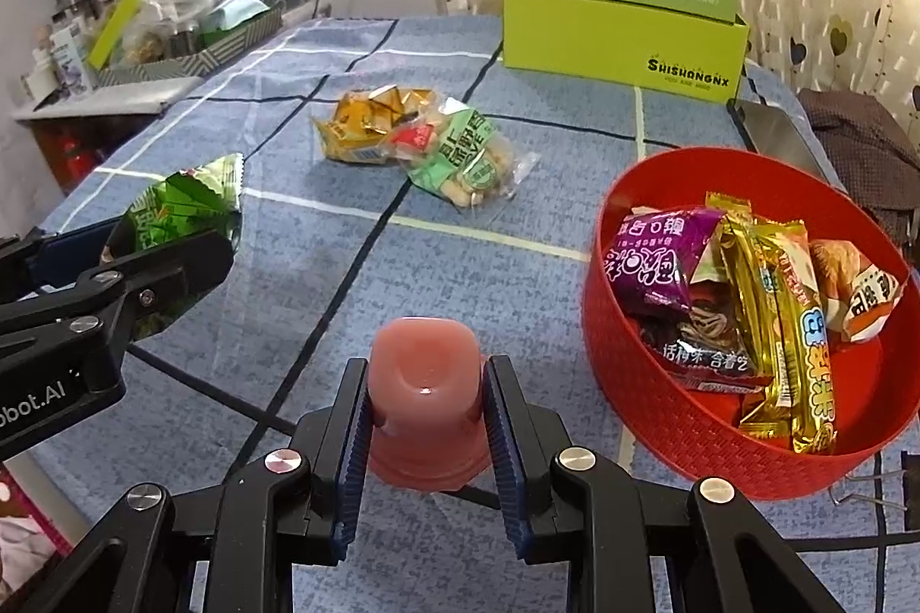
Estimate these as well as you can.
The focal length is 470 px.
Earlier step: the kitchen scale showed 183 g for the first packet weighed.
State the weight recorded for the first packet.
183 g

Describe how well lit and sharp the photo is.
The scene is evenly lit and mostly clear, with slight softness in the background.

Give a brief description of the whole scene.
Black robot grippers reach over a table covered with a blue cloth with black and pale lines. A round red basket on the right holds several wrapped snacks, and more snack packets lie on the cloth. A yellow-green box stands at the back of the table.

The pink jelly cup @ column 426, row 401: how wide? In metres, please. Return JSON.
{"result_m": 0.026}

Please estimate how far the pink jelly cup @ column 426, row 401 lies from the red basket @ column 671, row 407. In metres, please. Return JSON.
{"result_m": 0.113}

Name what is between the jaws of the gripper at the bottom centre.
A pink jelly cup

